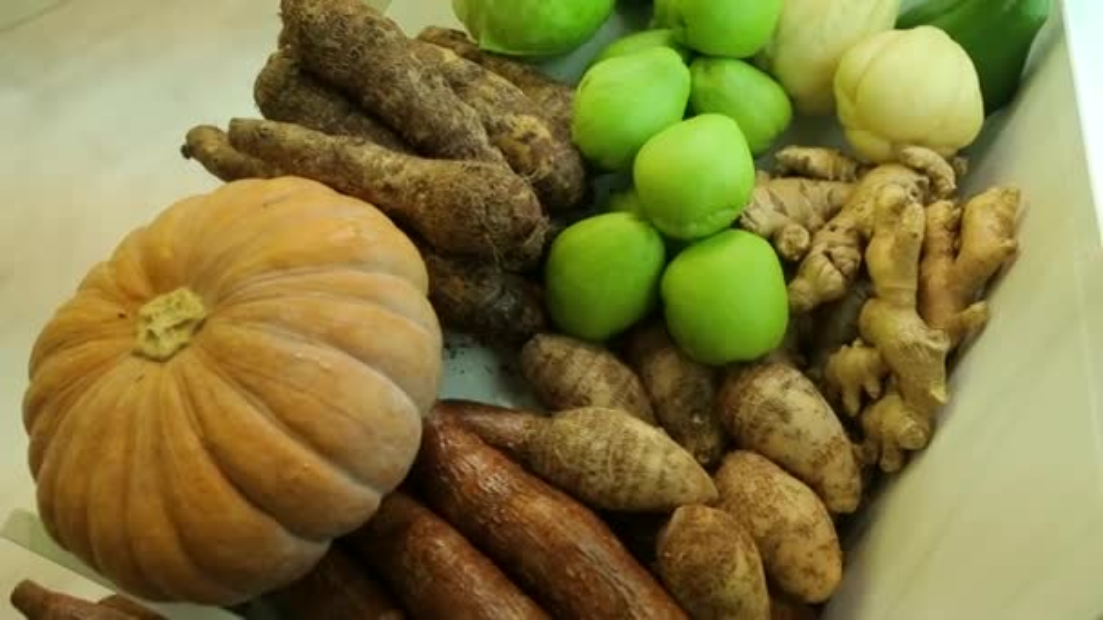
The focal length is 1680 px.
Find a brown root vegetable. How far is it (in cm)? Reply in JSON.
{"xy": [407, 185], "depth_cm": 98.2}
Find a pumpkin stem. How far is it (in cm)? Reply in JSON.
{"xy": [169, 323], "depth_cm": 87.4}
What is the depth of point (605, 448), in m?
0.95
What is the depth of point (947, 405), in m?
0.95
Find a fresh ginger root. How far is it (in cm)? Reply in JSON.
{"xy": [895, 339], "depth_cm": 95.3}
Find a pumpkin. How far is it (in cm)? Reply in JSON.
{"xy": [231, 392], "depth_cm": 85.6}
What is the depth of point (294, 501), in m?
0.85
